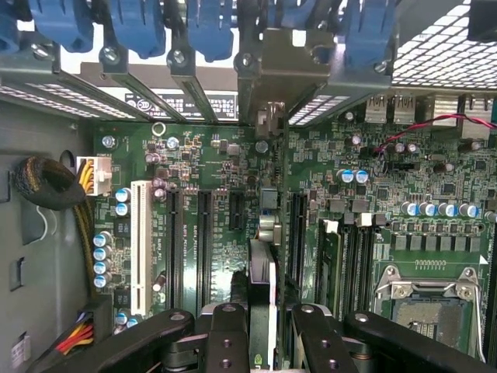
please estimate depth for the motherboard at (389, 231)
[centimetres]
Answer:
around 20.9 cm
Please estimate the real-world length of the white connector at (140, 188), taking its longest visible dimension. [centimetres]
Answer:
around 8.6 cm
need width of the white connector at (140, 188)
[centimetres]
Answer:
around 1.3 cm
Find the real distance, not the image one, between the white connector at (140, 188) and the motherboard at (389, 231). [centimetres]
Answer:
around 16.8 cm
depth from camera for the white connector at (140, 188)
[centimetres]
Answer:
around 19.1 cm
